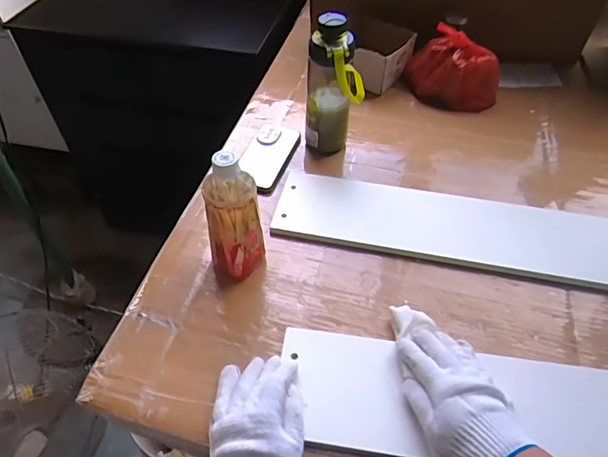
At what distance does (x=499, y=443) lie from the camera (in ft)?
1.345

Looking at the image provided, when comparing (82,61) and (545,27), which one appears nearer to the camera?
(545,27)

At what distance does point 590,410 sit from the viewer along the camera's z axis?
1.718 ft

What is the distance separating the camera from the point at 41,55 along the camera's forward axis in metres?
1.273

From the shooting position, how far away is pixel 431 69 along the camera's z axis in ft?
3.012

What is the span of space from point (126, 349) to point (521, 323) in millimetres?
502

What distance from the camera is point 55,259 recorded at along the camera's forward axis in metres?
1.368

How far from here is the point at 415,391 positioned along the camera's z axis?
48.3 cm

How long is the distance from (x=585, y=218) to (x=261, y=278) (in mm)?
482

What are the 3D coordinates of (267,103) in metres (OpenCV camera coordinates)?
(-0.076, -0.257, 0.929)

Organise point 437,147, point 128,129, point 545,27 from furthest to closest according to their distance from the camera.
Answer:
point 128,129
point 545,27
point 437,147

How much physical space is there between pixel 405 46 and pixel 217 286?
667 mm

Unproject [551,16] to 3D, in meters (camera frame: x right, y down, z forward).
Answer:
(0.560, -0.480, 1.047)

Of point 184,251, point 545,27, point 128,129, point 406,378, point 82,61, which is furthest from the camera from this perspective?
point 128,129

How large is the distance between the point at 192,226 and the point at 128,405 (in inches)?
10.56

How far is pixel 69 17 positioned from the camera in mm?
1257

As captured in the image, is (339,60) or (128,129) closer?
(339,60)

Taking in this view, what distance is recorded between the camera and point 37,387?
4.142 ft

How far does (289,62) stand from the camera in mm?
1078

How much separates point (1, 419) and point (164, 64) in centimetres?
102.1

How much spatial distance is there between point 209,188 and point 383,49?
698mm

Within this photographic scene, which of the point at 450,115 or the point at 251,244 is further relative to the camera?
the point at 450,115

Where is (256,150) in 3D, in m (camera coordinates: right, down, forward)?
(-0.085, -0.139, 0.807)
